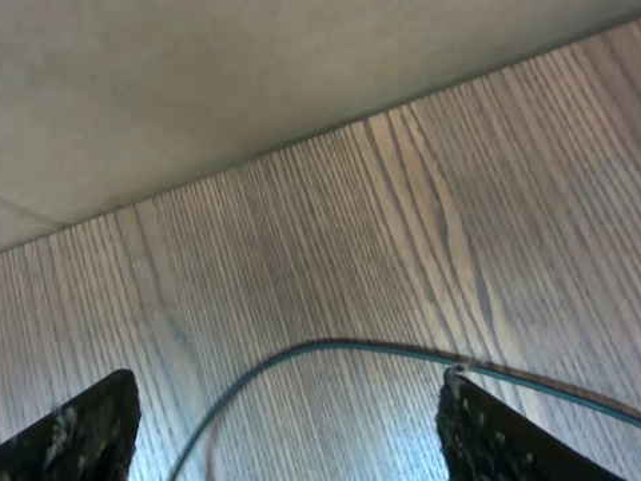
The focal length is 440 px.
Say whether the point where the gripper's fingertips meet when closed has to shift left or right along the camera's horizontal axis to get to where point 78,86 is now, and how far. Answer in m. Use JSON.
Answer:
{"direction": "left", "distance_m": 0.082}

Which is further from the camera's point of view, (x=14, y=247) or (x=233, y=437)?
(x=14, y=247)

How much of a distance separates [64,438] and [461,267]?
0.202m

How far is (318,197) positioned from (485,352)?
118mm

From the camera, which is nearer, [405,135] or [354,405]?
[354,405]

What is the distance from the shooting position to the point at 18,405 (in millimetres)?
238

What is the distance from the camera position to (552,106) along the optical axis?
9.52 inches

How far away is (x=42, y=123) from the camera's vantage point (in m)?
0.165

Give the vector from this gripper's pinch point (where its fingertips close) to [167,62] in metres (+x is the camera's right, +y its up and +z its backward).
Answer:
(-0.050, 0.101, -0.064)

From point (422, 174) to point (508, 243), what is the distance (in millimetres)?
57

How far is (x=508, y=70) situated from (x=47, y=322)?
0.301 meters

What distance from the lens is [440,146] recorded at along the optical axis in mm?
243

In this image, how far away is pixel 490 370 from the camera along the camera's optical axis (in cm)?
22.2

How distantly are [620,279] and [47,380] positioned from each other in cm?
31.3

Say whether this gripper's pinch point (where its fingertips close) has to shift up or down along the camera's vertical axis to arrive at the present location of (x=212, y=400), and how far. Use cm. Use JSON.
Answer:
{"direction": "down", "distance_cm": 5.2}

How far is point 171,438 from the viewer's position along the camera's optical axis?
228 mm

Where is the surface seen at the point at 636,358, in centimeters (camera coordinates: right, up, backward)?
(15.3, -5.7, -21.9)

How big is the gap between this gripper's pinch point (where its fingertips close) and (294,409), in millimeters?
142

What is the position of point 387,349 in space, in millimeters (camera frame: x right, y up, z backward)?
(35, -56, -227)

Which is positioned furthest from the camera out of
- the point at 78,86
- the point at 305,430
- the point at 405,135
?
the point at 405,135

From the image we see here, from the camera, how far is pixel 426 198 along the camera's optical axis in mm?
239

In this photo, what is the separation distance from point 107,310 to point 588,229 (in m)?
0.264

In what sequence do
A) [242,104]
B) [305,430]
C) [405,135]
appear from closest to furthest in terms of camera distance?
[242,104], [305,430], [405,135]

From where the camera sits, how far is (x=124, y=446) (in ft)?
0.287

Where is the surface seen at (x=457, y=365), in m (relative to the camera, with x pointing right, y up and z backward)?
(0.069, -0.063, -0.224)

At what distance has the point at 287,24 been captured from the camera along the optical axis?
164mm

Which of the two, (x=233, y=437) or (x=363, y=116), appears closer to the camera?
(x=233, y=437)
